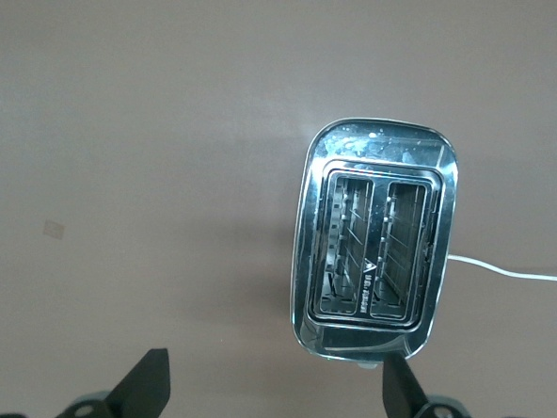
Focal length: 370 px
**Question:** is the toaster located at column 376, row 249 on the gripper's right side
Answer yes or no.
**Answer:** Yes.

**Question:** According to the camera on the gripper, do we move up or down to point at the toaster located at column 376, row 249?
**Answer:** Up.

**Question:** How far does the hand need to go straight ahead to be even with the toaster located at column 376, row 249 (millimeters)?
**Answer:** Roughly 204 millimeters.

